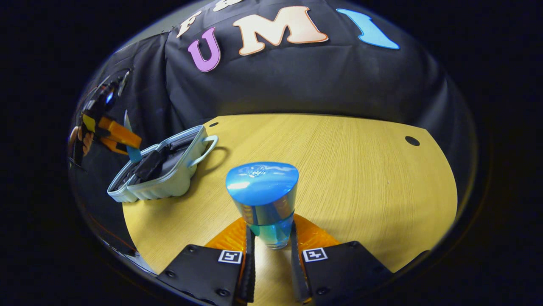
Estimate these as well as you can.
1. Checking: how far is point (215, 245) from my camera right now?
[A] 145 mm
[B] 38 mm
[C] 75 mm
[C] 75 mm
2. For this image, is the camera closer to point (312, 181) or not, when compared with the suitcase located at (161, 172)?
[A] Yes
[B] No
[A] Yes
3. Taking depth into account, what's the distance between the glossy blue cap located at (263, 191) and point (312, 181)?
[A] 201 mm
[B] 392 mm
[A] 201 mm
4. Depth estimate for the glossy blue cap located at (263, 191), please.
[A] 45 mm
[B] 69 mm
[B] 69 mm
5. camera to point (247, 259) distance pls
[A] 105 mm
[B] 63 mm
[B] 63 mm
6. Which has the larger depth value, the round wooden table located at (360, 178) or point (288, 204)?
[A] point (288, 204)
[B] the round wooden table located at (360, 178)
[B] the round wooden table located at (360, 178)
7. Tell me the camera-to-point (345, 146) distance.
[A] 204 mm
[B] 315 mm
[B] 315 mm
